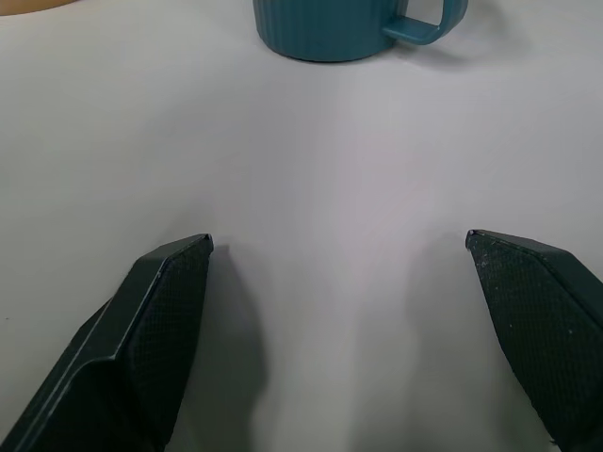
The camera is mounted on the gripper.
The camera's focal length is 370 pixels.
Depth comparison of the surface at 443,402 and the surface at 292,173: the farther is the surface at 292,173.
From the camera, the surface at 329,234 is more distant than the surface at 396,344 by 0.021 metres.
The estimated depth of the surface at 543,252 from the camera is 0.073 metres.
Out of the surface at 327,254 and the surface at 532,375, the one further from the camera is the surface at 327,254.
The Euclidean distance from the surface at 396,344 to the surface at 292,173 measures 0.066 metres.
